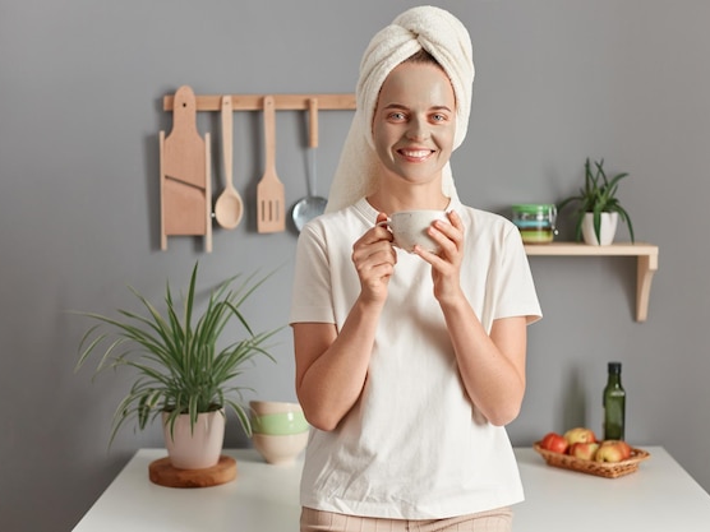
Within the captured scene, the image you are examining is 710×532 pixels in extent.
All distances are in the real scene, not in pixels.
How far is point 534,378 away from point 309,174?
0.71 metres

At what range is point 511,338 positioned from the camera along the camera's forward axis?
1.54 meters

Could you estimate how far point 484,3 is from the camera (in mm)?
2460

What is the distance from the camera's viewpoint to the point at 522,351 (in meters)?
1.55

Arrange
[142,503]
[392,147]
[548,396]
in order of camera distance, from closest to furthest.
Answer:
1. [392,147]
2. [142,503]
3. [548,396]

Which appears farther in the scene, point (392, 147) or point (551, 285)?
point (551, 285)

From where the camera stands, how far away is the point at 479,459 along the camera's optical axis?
1.50 m

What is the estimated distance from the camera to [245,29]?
2.46 metres

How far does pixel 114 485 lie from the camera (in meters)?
2.24

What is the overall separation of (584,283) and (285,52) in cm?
88

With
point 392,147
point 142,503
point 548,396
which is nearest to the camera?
point 392,147

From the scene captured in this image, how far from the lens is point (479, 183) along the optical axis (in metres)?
2.48

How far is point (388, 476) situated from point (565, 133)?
125 cm

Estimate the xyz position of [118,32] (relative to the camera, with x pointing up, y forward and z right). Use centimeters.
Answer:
(54, 247, -54)

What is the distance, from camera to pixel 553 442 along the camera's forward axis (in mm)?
2365

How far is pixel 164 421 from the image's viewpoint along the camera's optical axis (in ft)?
7.38

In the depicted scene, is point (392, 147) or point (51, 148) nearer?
point (392, 147)

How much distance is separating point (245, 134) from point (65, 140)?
417mm

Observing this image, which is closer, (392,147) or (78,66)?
(392,147)

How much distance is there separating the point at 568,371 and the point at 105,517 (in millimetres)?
1109

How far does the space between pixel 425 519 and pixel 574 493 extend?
79cm

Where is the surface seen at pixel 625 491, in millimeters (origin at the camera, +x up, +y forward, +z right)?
(-461, 2189, 551)

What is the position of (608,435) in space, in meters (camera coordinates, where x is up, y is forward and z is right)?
(-0.38, 2.43, 0.57)
